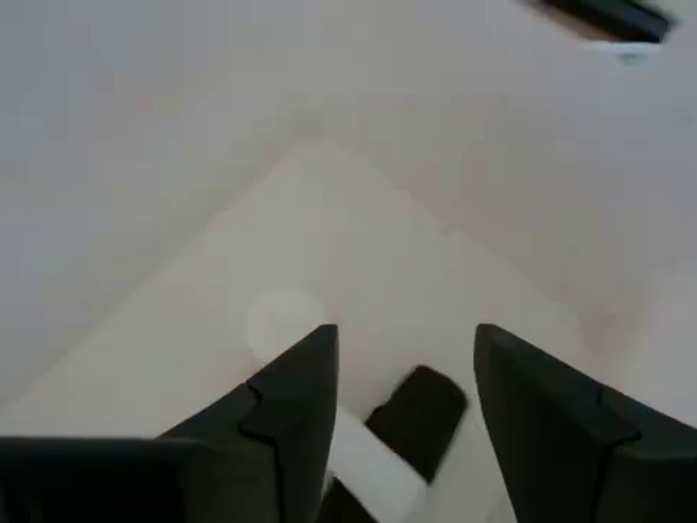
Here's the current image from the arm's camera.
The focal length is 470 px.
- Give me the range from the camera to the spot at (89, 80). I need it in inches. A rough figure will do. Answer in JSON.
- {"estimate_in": 8}
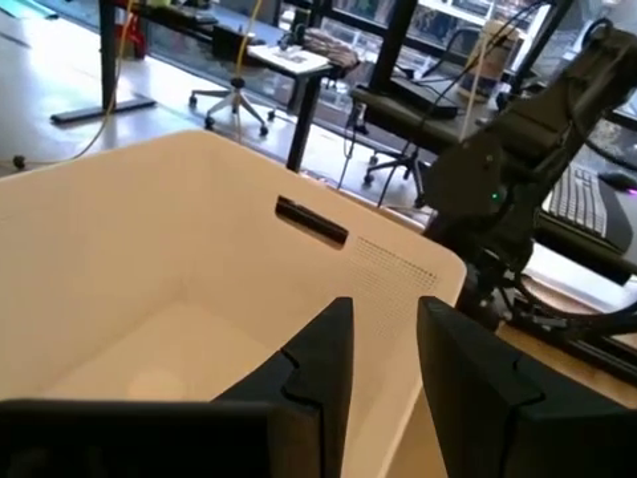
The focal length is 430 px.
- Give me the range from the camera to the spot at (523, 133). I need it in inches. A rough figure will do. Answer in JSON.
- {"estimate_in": 16}
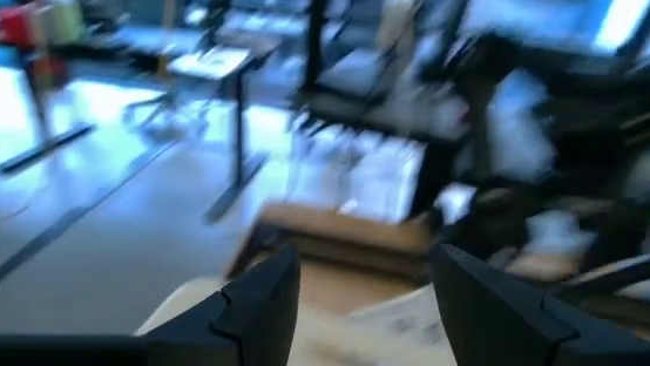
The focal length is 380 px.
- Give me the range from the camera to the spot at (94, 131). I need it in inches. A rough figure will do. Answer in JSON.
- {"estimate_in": 106}
